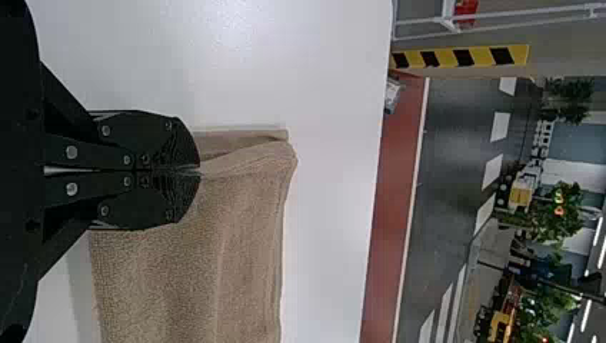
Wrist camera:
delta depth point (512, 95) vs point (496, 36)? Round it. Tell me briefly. Around 522 centimeters, I think.
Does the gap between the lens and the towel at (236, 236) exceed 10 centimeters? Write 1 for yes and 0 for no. 1
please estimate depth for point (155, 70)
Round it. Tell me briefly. Approximately 20 centimeters.
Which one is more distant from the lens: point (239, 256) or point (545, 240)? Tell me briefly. Point (545, 240) is the more distant one.
